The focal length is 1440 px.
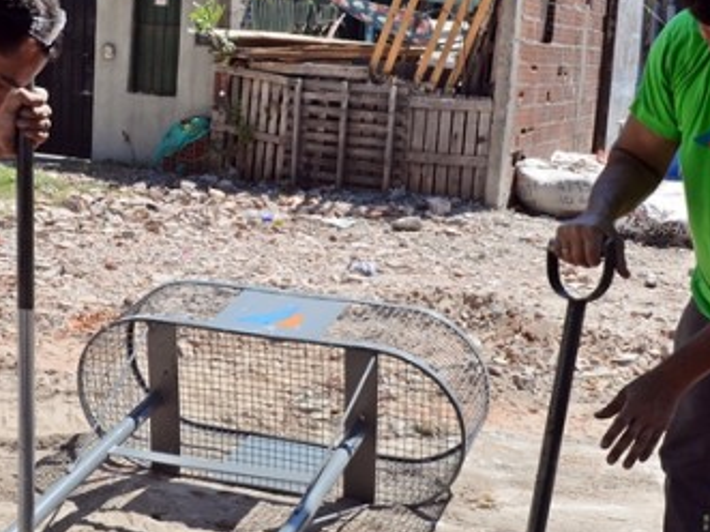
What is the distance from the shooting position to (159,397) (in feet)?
17.0

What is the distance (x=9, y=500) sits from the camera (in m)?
4.80

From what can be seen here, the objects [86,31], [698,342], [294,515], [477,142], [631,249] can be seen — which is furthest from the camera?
[86,31]

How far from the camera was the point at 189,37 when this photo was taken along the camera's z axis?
539 inches

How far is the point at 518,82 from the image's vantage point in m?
12.5

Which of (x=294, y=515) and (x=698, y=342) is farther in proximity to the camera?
(x=294, y=515)

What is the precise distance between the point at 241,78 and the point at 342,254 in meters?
3.70

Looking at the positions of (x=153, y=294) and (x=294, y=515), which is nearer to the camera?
(x=294, y=515)

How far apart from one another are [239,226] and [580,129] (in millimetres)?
5850

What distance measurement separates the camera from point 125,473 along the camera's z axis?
516 cm

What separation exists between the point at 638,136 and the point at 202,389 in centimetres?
324

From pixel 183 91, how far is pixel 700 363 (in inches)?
445

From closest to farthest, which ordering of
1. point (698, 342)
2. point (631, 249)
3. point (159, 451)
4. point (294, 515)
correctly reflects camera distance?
point (698, 342)
point (294, 515)
point (159, 451)
point (631, 249)

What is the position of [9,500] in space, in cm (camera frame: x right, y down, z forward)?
(-117, 79, 480)

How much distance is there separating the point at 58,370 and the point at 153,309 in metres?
0.90

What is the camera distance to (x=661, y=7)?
21.2 metres

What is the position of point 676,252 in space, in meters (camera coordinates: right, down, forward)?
(2.36, -0.10, 10.73)

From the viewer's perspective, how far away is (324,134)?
12.8 m

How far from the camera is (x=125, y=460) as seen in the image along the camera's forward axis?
509cm

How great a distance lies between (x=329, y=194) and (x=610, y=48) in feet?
16.9

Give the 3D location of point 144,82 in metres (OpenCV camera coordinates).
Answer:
(-2.08, -1.81, 14.21)

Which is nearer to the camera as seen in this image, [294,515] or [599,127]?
[294,515]

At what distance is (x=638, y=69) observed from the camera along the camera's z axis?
18.4 m
